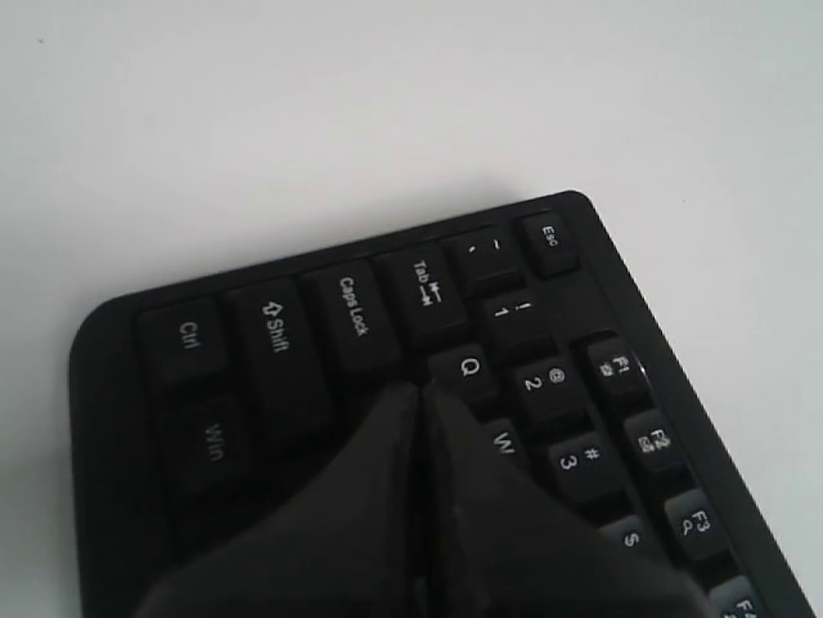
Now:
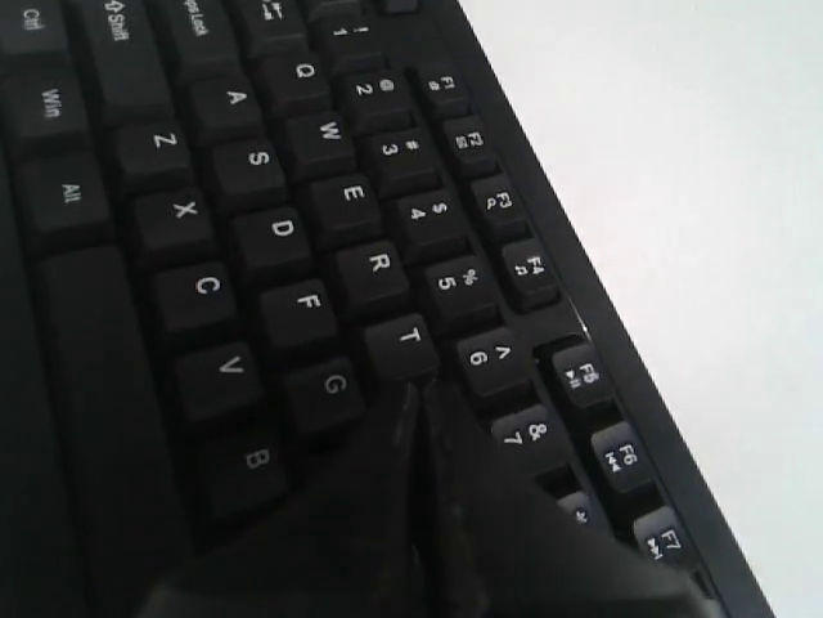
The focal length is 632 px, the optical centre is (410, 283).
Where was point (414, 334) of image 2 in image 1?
out of view
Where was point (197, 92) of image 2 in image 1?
[361, 406]
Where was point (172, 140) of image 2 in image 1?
hidden
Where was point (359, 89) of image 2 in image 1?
[528, 382]
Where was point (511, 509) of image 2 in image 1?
on the gripper
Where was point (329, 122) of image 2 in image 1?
[501, 431]
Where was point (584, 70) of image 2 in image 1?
[741, 287]
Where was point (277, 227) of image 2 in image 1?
hidden
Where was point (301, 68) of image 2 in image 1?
[465, 362]
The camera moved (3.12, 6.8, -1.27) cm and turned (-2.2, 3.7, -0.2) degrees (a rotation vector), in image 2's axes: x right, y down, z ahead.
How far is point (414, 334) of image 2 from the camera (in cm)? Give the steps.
Match in image 1: out of view, so can't triangulate
Depth by eye ~ 14.1 cm
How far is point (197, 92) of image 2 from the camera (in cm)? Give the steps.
Match in image 1: (361, 406)
Lens distortion: small
Without the rotation = (361, 406) rotated by (2.2, -3.7, 0.2) degrees = (320, 382)
Parallax in y = 382 - 92 = 290 px
Pixels from centre = 382 - 283 = 99 px
Depth = (focal length * move down - pixels from centre * move ahead) / parallax = (632 * 6.8 - 99 * (-1.27)) / 290 = (4297.6 - (-125.73)) / 290 = 4423.33 / 290 = 15.3 cm
